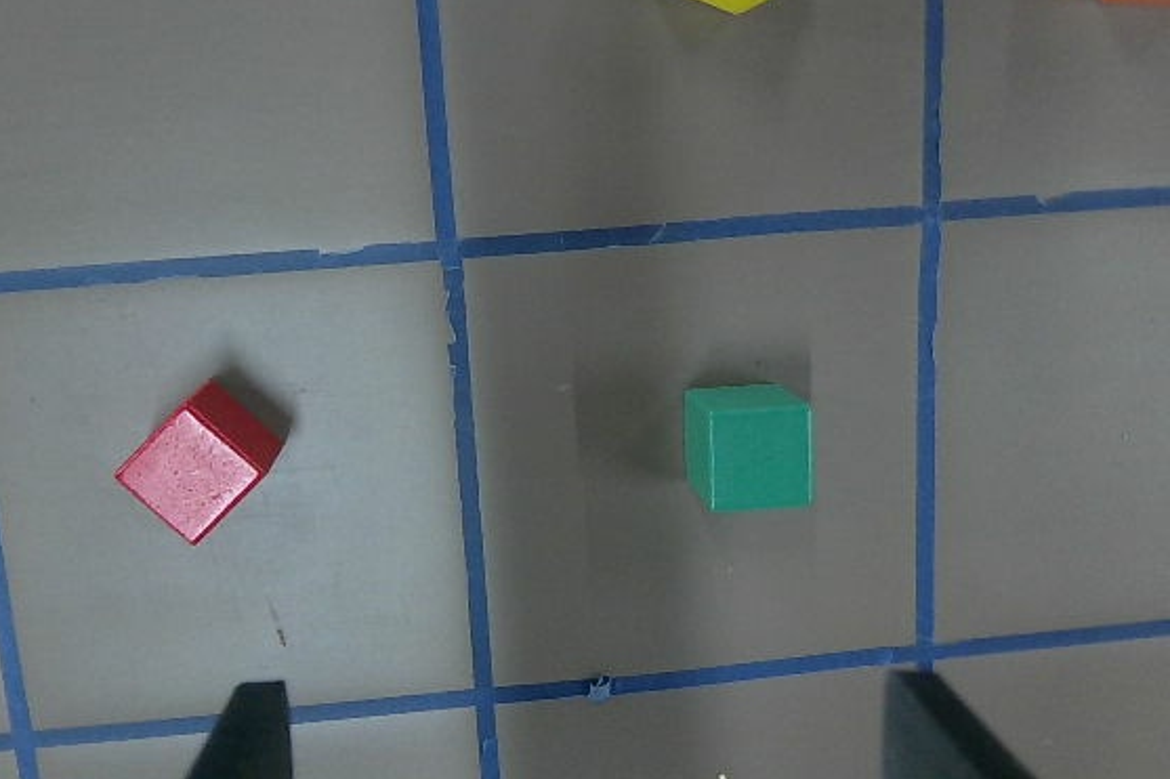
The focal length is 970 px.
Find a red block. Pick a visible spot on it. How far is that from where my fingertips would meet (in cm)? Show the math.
Where the fingertips would meet: at (578, 697), depth ≈ 16.0 cm
Red block: at (211, 450), depth ≈ 43.6 cm
Ahead = object depth - fingertip depth = 43.6 - 16.0 = 27.6 cm
Right of the fingertips ≈ -14.3 cm
Down from the fingertips ≈ -1.2 cm
Distance = sqrt(ahead^2 + right^2 + down^2) = sqrt(27.6^2 + (-14.3)^2 + (-1.2)^2) = 31.1 cm
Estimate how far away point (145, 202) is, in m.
0.46
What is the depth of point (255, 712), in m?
0.13
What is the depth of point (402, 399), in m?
0.49
